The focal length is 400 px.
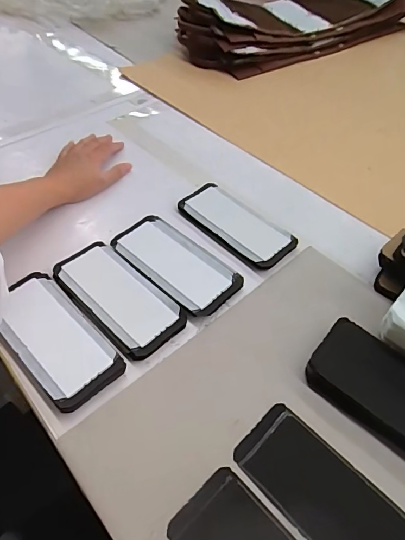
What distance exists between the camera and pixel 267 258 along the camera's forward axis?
48.5cm

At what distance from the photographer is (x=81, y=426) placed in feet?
1.21

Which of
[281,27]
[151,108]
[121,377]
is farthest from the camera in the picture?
[281,27]

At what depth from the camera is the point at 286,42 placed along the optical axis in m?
0.81

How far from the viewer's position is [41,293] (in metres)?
0.46

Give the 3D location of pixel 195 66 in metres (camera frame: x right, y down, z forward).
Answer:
(-0.014, -0.426, 0.813)

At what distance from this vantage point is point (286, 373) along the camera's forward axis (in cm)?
40.2

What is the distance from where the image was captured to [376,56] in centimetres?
84.5

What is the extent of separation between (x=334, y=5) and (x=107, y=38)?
21.57 inches

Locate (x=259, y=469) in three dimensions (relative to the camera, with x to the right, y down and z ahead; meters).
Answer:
(0.049, 0.170, 0.348)

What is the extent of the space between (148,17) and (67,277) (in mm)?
834

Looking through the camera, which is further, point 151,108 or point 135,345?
point 151,108

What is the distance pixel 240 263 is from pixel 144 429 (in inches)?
8.55

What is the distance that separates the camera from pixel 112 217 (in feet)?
1.90

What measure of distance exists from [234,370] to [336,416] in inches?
4.10

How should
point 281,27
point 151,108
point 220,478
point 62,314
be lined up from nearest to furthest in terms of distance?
point 220,478 < point 62,314 < point 151,108 < point 281,27

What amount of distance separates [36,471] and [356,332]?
34.59 inches

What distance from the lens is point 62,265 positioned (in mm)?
475

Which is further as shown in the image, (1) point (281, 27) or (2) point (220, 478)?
(1) point (281, 27)

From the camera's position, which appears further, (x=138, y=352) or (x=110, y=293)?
(x=110, y=293)

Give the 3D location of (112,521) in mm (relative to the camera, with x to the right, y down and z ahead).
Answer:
(-71, 199, 325)

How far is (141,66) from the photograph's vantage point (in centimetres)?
84.8

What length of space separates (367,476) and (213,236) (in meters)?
0.31
